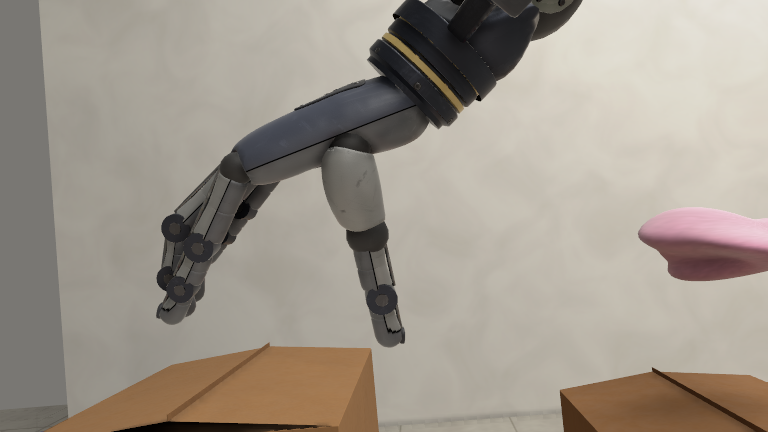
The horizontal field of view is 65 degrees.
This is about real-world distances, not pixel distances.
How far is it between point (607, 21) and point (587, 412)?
244.3 centimetres

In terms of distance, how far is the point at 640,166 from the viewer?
3333 mm

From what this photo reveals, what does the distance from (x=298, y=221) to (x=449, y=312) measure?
992mm

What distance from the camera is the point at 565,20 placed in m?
0.309

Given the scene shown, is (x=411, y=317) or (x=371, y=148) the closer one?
(x=371, y=148)

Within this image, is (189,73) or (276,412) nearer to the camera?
(276,412)

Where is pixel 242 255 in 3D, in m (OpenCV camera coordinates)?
(-0.806, 0.225, 3.442)

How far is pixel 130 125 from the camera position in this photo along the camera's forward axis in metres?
3.506

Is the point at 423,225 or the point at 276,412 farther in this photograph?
the point at 423,225

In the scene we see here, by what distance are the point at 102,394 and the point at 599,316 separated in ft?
9.315

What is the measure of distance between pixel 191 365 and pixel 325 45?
209.9 cm

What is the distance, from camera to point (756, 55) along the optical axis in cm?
331.7

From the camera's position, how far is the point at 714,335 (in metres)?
3.279

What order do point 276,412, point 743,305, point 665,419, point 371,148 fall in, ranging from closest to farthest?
point 371,148 < point 276,412 < point 665,419 < point 743,305

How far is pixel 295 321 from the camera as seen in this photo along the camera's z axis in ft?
11.195

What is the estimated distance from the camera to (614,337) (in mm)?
3309

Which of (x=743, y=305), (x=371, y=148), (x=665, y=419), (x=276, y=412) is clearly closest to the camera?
(x=371, y=148)

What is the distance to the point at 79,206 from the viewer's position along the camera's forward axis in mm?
3507

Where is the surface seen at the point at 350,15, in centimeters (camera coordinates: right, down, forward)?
(-19.2, -114.6, 345.4)

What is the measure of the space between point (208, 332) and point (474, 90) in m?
3.376

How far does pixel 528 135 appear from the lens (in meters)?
3.373

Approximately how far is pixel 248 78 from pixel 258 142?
3.341 metres

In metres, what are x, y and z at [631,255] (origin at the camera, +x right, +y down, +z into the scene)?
(1.360, 0.217, 3.319)
